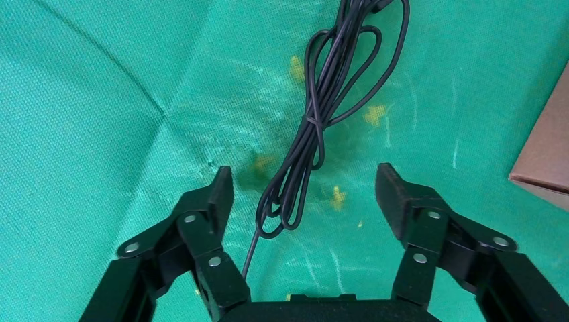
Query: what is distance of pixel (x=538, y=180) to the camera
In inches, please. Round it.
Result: Roughly 8 in from the viewpoint.
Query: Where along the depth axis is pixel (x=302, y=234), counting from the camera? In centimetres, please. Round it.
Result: Maybe 19 cm.
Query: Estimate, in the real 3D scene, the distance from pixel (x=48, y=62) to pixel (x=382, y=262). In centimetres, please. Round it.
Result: About 23 cm apart.
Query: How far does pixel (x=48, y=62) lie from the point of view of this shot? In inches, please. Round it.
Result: 5 in.
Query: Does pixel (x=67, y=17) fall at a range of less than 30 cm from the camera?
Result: yes
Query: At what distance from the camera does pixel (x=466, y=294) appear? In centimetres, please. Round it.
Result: About 23 cm.
